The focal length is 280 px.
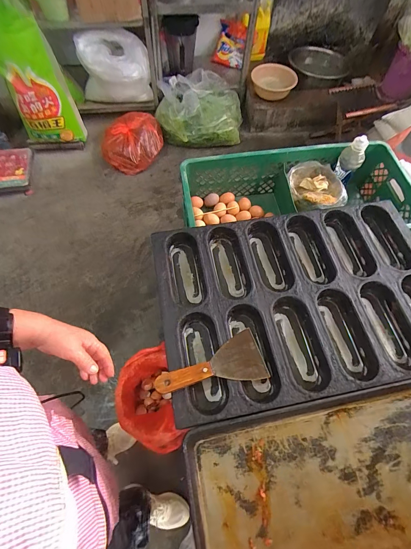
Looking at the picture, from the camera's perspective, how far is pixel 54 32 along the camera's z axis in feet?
4.29

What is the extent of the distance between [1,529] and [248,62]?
250.8 centimetres

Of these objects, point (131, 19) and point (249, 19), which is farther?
point (249, 19)

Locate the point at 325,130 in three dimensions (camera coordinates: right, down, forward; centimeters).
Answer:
(83.6, -100.2, 196.7)

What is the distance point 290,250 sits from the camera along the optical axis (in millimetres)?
632

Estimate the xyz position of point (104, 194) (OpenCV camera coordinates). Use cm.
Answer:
(-58.5, -46.1, 163.0)

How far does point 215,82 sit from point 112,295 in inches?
56.30

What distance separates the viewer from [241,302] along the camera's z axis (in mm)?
575

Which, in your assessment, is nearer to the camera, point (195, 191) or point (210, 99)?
point (195, 191)

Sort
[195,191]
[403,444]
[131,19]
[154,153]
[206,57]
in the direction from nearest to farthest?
[403,444] → [195,191] → [131,19] → [154,153] → [206,57]

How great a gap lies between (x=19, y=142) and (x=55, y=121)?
1.276 feet

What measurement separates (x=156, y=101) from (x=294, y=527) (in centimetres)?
201.6

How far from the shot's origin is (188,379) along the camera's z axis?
0.49m

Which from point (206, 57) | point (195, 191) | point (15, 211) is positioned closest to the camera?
point (195, 191)

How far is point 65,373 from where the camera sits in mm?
1226

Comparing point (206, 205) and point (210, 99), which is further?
point (210, 99)

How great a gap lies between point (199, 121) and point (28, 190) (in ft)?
3.36

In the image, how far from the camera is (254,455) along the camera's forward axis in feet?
1.58

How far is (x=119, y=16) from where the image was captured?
128.8 centimetres

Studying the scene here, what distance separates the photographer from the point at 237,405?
1.579ft

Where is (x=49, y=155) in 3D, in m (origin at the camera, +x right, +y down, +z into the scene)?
(-0.922, -0.702, 1.674)

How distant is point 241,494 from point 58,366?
1.04 metres

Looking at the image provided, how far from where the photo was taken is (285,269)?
64.1 centimetres
